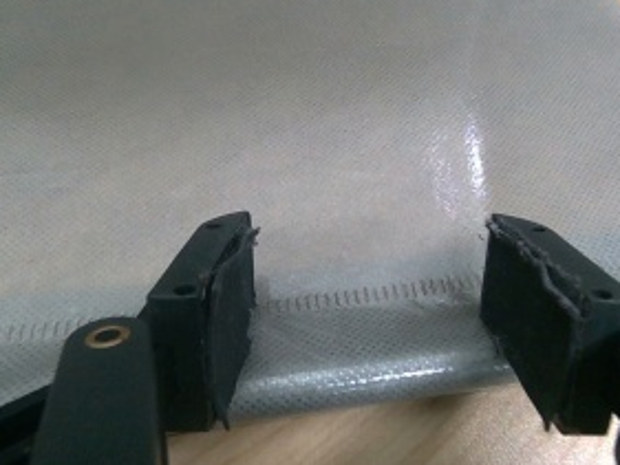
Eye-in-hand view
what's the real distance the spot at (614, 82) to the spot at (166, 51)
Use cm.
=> 14.4 cm
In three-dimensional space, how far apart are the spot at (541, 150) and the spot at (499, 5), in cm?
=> 6.6 cm
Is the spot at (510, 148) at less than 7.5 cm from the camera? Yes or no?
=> no
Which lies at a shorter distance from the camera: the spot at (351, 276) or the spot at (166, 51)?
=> the spot at (351, 276)
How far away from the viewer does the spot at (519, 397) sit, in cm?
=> 10.2 cm
